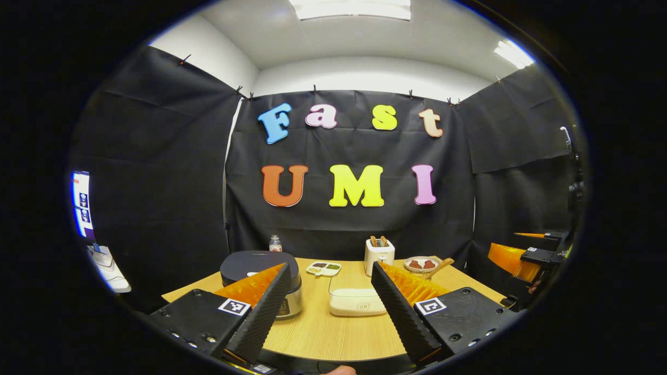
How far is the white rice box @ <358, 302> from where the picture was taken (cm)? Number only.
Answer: 35.4
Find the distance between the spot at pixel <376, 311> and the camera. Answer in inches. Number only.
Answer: 13.4
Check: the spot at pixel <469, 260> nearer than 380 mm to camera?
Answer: no
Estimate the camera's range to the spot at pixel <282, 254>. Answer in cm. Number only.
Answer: 47.9
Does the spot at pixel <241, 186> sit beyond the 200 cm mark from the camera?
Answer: no
